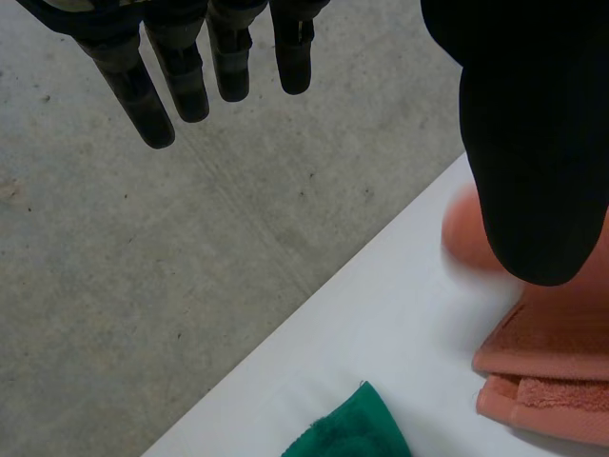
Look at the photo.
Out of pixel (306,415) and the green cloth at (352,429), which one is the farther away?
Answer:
pixel (306,415)
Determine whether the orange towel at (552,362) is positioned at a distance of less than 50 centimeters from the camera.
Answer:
yes
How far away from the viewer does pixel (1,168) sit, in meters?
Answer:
0.504 meters
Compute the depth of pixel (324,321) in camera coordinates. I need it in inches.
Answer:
21.2 inches
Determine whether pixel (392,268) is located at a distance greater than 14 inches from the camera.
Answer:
yes
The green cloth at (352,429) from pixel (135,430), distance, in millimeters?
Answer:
410 millimeters
